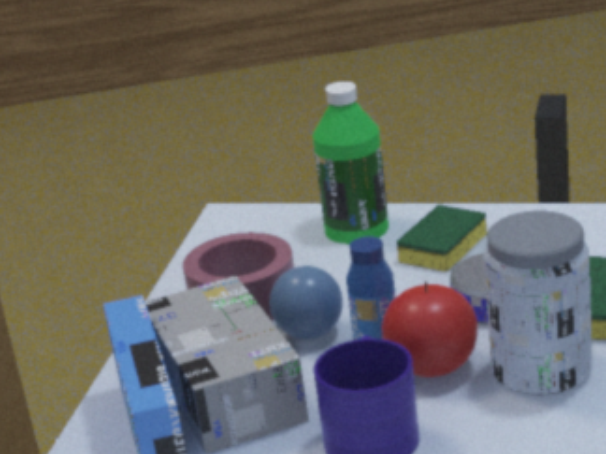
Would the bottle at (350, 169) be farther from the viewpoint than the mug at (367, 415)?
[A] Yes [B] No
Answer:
A
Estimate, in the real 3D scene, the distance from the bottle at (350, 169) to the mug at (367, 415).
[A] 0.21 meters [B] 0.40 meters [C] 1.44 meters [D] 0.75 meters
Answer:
B
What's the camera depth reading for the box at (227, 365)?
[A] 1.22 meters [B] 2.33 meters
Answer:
A
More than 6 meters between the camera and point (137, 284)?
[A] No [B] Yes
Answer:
A
